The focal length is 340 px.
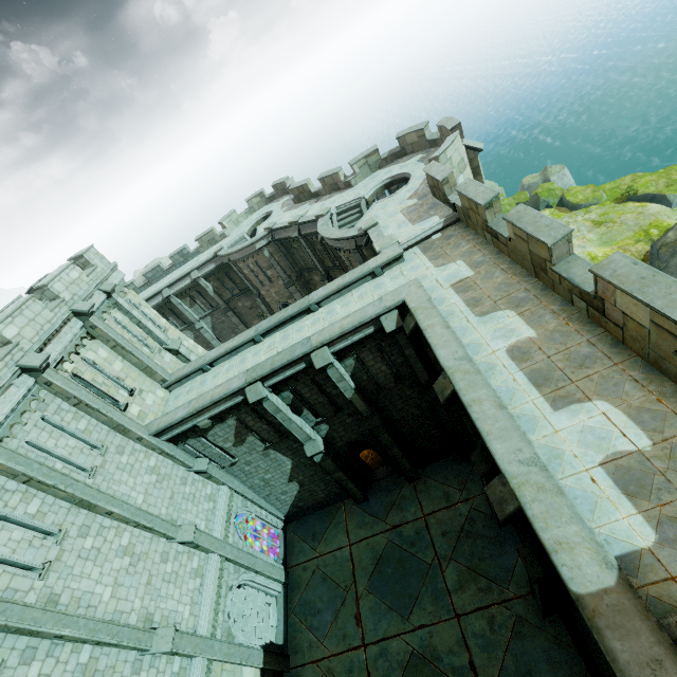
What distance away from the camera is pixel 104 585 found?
1109 cm

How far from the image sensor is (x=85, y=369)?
46.9 ft

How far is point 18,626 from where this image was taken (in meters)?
8.61

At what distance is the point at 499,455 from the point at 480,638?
434 inches

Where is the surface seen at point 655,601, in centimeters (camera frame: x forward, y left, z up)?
(509, -477, -396)

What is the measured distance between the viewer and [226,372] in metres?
16.3

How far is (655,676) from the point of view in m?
4.30

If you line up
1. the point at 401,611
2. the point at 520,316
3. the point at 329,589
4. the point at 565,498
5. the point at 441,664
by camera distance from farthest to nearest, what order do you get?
the point at 329,589
the point at 401,611
the point at 441,664
the point at 520,316
the point at 565,498

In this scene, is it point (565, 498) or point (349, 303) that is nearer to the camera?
point (565, 498)

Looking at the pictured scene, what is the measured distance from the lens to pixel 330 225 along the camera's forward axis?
925 inches

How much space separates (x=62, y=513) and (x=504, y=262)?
673 inches

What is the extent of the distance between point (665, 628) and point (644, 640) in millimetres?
417

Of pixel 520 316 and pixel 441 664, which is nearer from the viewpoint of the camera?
pixel 520 316

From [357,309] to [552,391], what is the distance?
26.8 feet

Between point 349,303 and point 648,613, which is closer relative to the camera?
point 648,613

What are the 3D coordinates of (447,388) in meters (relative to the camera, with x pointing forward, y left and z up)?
(9.30, -3.01, -1.38)

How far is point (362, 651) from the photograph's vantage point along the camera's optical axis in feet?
47.5

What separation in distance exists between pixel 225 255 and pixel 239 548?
23.2 m

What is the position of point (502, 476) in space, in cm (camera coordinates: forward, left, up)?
(705, -342, -287)

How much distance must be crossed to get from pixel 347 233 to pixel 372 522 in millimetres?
15948

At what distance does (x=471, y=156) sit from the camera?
62.1 feet

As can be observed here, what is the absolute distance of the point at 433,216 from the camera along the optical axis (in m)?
16.0

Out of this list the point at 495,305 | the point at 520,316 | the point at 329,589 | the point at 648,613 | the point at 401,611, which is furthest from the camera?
the point at 329,589
